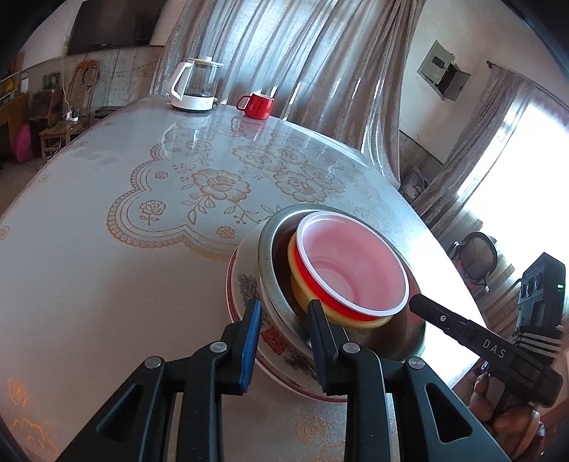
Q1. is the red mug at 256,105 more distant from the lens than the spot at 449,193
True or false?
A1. False.

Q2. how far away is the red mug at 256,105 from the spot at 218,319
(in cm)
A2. Estimated: 70.0 cm.

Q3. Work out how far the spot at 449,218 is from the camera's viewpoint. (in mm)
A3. Around 1906 mm.

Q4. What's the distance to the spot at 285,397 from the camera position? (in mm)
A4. Approximately 147 mm.

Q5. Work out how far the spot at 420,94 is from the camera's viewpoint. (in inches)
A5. Roughly 64.8 in.

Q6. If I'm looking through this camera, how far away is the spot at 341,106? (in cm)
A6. Close to 153.4 cm.

